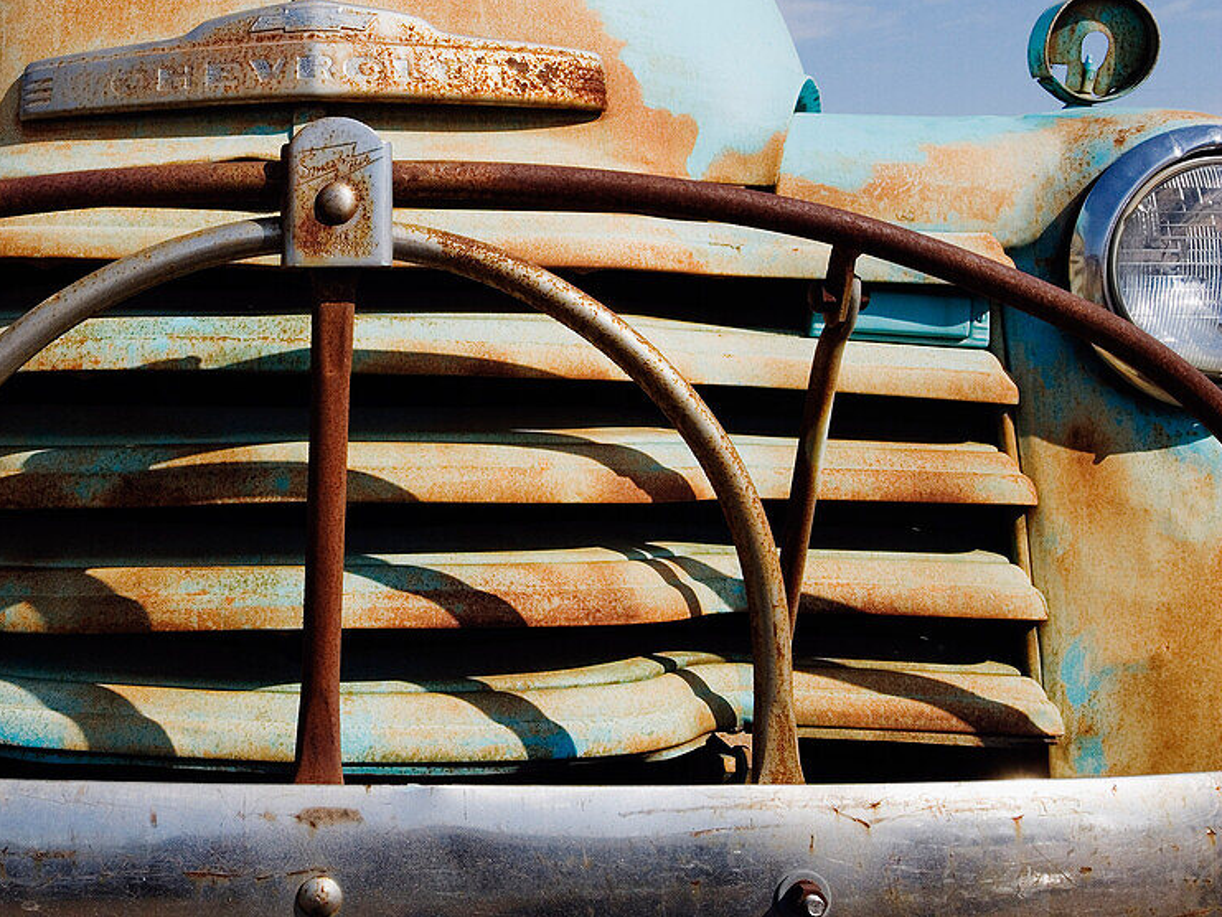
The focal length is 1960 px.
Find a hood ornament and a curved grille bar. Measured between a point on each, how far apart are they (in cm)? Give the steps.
Hood ornament: at (314, 66), depth ≈ 160.5 cm
Curved grille bar: at (263, 241), depth ≈ 130.3 cm
Difference across the image ≈ 15.8 cm
Depth difference = 160.5 − 130.3 = 30.2 cm
Straight-line distance = √(difference across the image² + depth difference²) = √(15.8² + 30.2²) = 34.1 cm
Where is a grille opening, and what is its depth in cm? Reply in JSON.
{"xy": [178, 543], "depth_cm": 153.7}
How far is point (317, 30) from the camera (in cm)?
162.1
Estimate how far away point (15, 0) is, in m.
1.82
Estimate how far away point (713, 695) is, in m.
1.52
